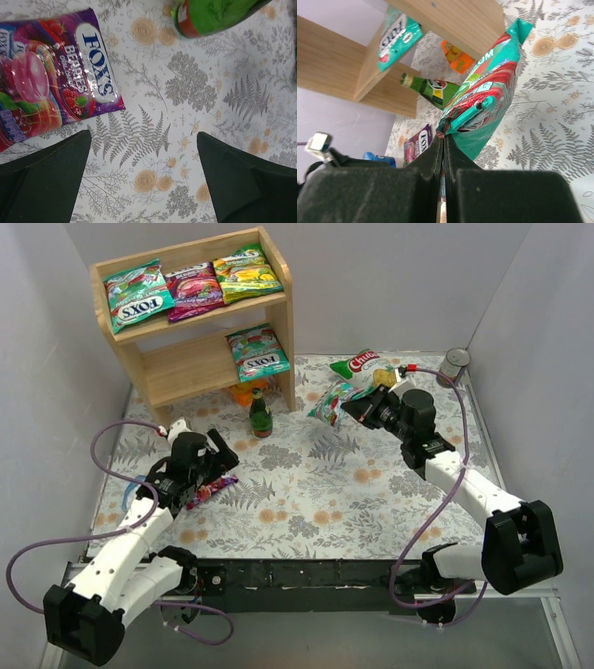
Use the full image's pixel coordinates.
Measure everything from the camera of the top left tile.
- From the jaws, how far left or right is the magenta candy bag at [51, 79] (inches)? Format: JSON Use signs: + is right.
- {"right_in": -4.0}
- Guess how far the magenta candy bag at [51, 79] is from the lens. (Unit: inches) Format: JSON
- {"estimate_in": 7.7}
